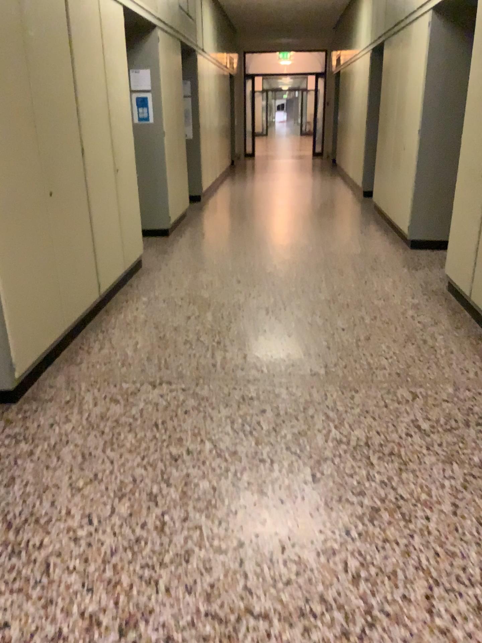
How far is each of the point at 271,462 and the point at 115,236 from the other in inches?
98.5

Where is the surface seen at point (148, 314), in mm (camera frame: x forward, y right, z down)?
(3967, -677, -4)

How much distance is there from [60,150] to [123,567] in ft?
7.60

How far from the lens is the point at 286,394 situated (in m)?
2.84

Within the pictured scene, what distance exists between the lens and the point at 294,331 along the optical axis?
12.0ft

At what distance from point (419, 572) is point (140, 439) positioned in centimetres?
128

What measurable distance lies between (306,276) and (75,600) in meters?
3.52

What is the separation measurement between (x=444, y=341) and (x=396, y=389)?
771mm

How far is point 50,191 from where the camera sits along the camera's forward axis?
2973 millimetres

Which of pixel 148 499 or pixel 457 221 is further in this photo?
pixel 457 221

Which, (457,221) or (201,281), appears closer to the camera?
(457,221)

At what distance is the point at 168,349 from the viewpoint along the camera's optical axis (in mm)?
3396

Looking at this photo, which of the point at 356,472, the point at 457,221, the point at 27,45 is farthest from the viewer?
the point at 457,221

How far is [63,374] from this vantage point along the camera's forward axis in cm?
305

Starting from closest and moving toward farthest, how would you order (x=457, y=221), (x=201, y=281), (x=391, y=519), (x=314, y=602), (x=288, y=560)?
(x=314, y=602) → (x=288, y=560) → (x=391, y=519) → (x=457, y=221) → (x=201, y=281)

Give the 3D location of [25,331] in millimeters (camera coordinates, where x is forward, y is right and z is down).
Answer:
(2711, -1082, 86)

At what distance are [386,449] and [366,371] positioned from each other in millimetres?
759

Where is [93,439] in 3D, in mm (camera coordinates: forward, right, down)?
(2453, -670, 570)

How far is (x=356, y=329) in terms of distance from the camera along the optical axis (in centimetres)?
365

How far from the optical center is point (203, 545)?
1853 mm

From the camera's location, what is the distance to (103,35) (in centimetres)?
376

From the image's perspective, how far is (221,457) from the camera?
7.60 ft

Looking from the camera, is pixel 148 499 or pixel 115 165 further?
pixel 115 165
